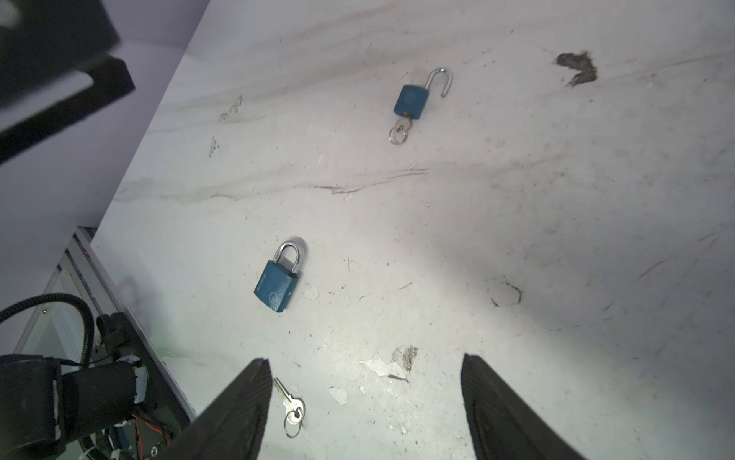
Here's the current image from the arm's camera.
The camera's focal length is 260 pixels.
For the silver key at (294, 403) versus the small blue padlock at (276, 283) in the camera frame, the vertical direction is down.
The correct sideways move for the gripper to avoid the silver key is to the right.
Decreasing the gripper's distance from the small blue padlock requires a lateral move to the left.
